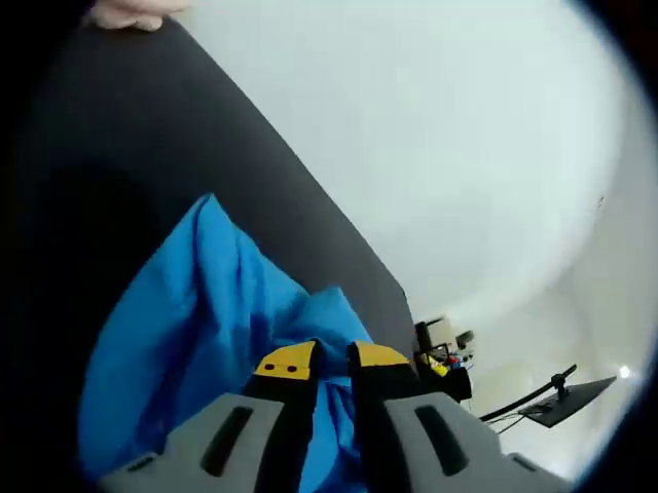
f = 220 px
How far into the scene is the spot at pixel column 231, row 176, counting from the camera? Looks like 0.185 metres.
The spot at pixel column 245, row 391 is less than 0.1 metres from camera, true? Write 1 for yes and 0 for no. 1
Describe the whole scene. A gripper with gray and black fingers and yellow tips reaches over a crumpled blue cloth on a dark tabletop. Part of a hand rests at the table's edge in the upper left, and the wall behind is white. On the right, beyond the table, are a small cluster of objects and a dark flat panel on an arm.
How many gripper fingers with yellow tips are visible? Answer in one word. Two
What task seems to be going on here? The gripper seems to be handling a piece of fabric on the table, perhaps to fold it or pick it up.
If I'm looking through this camera, how far away is the blue cloth located at column 195, row 329? I'd say 0.085 metres.
Depth to the spot at pixel column 491, row 379, please. That's 1.504 metres.
